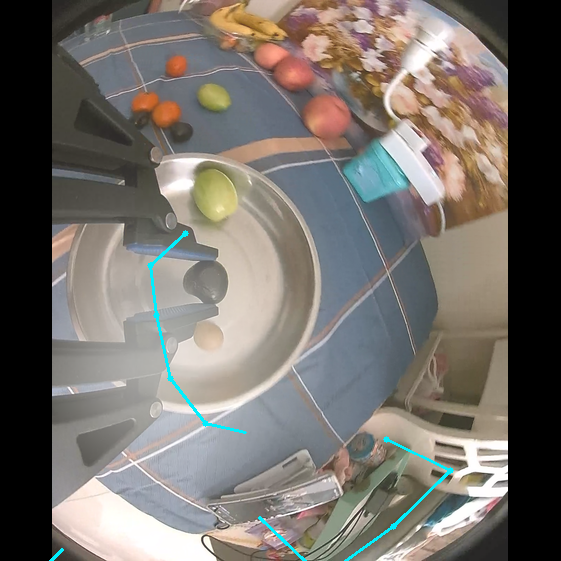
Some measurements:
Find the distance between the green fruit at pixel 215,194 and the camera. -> 176 mm.
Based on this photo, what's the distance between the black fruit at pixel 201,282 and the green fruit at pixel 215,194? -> 98 mm.
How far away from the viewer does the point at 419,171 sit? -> 209 mm.
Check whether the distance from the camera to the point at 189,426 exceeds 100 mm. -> Yes.
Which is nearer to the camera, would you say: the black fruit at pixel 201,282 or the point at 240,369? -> The black fruit at pixel 201,282.
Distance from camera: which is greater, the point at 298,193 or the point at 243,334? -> The point at 298,193.
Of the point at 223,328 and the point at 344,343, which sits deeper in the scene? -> The point at 344,343.
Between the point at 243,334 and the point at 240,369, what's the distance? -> 35 mm.
